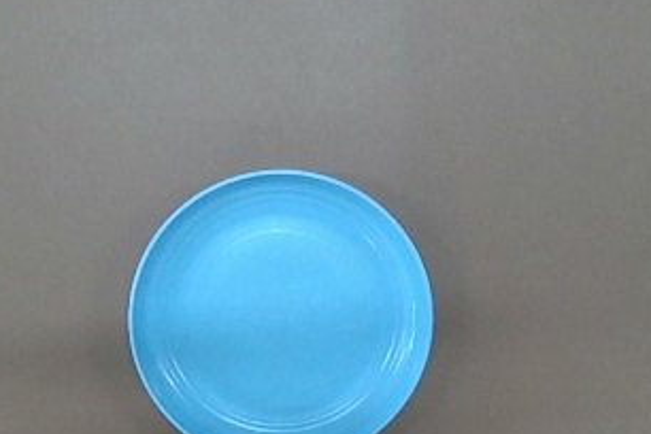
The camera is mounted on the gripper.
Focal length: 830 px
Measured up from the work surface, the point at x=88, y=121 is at 0.0 centimetres.
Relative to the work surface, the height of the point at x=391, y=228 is 2.3 centimetres.
